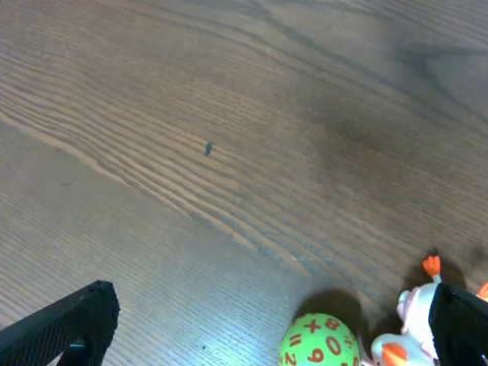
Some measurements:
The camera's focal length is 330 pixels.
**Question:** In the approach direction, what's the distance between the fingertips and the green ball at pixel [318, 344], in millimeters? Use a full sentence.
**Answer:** The axial distance from the jaws to the green ball at pixel [318, 344] is 101mm.

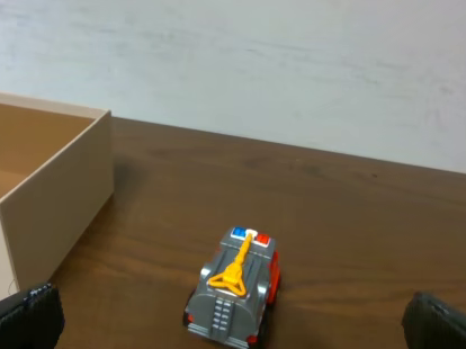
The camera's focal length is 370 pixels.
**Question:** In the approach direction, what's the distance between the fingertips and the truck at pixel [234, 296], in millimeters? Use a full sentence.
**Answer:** The axial distance from the jaws to the truck at pixel [234, 296] is 114mm.

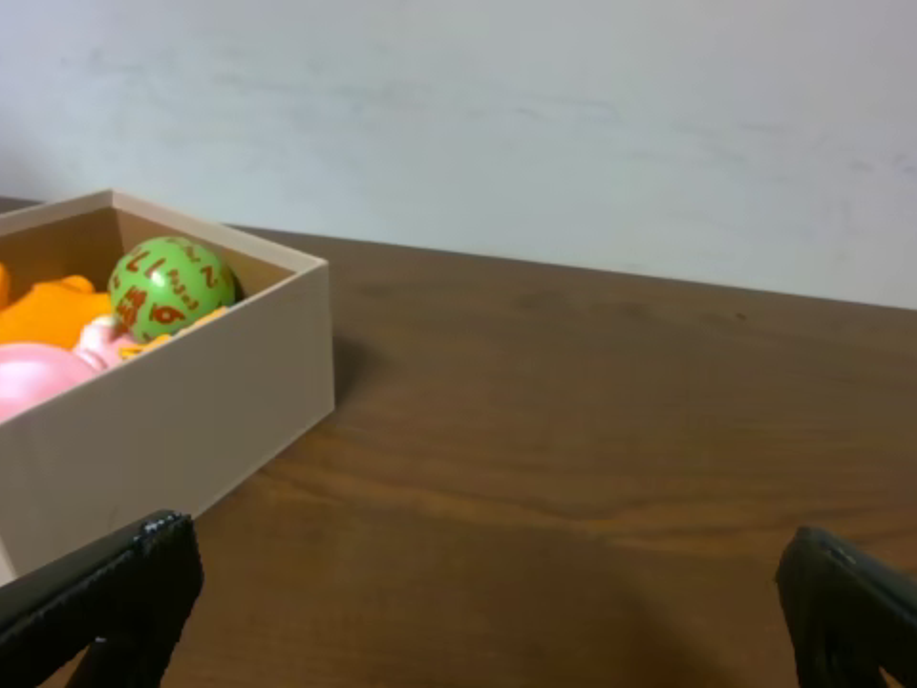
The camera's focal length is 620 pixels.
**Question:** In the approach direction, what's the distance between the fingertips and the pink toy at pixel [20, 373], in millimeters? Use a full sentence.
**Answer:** The axial distance from the jaws to the pink toy at pixel [20, 373] is 179mm.

